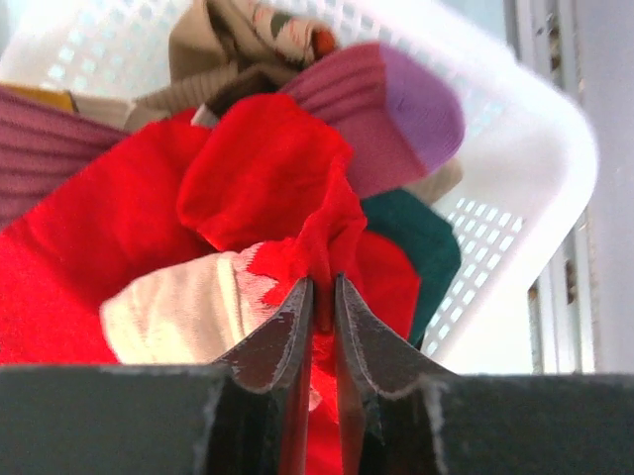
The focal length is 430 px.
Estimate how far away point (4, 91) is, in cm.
17.9
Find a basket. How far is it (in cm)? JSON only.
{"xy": [88, 45], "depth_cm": 22.3}
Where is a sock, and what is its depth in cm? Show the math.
Position in the image: (366, 89)
Opposite edges: (338, 51), (428, 174)
Size in the image = √((428 − 338)² + (174 − 51)²) = 152 px
Real size ≈ 7.7 cm
Distance from the camera = focal length × real size / size in the image = 430 × 7.7 / 152 = 21.8 cm
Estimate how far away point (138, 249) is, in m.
0.19
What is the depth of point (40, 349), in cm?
18.8
